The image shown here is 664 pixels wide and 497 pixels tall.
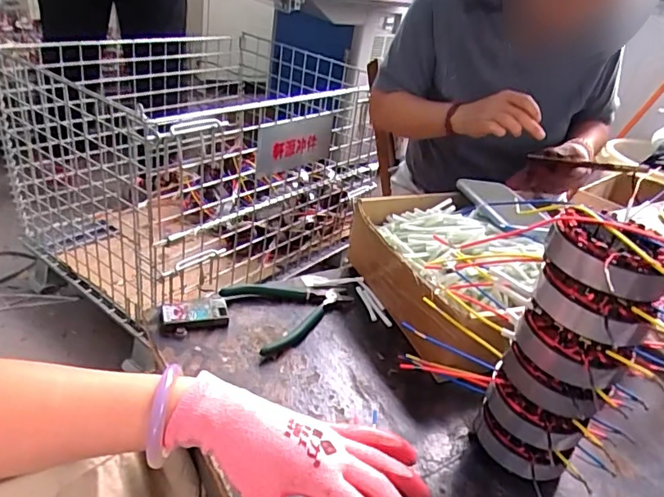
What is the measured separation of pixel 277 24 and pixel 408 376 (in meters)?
1.714

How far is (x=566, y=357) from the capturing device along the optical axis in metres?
0.383

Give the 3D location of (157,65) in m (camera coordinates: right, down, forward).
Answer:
(-0.507, -0.533, 1.533)

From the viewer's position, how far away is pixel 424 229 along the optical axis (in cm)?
63.6

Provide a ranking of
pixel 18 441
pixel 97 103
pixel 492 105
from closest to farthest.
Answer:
pixel 18 441
pixel 492 105
pixel 97 103

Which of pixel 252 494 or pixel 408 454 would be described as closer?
pixel 252 494

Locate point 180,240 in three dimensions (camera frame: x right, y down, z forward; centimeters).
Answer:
(-30.6, -1.6, 106.4)

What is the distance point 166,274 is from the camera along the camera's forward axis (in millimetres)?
1063

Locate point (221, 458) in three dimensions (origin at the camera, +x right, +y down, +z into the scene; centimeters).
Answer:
(-7.4, 14.2, 35.4)

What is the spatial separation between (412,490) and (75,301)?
1262 millimetres

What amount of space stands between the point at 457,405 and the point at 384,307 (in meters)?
0.153

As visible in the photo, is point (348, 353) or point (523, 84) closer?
point (348, 353)

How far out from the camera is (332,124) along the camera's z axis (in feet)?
4.596

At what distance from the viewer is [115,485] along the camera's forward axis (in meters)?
0.412

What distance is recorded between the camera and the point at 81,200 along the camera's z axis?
4.115 feet

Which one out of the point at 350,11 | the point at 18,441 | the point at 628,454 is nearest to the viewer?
the point at 18,441

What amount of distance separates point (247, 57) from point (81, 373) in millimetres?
1589

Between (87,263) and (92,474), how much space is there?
3.168 ft

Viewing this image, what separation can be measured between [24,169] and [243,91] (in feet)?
2.657

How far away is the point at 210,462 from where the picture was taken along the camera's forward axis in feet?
1.404

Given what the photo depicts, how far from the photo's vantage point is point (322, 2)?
1.739 meters

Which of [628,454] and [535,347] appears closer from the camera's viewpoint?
[535,347]

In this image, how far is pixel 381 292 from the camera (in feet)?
2.095
